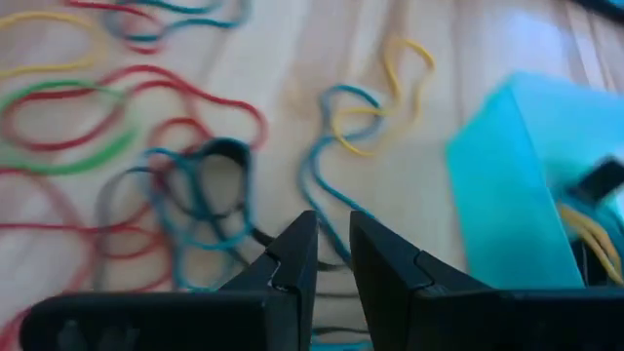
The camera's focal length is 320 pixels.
Question: Next, the distance between the surface at (127,95) and the surface at (38,76).
Answer: 44 millimeters.

Question: How far from the camera would you say the surface at (422,286) is?
Answer: 61 millimeters.

Question: Tell me the distance from the viewpoint to the surface at (596,179).
Answer: 244 millimeters.

Question: Which one's nearer, the surface at (159,162) or the surface at (16,292)?
Answer: The surface at (16,292).

Question: Is it the surface at (127,95) or the surface at (364,268) that's closer to the camera?
Answer: The surface at (364,268).

Question: depth from camera for the surface at (38,76)
Answer: 168 millimeters.

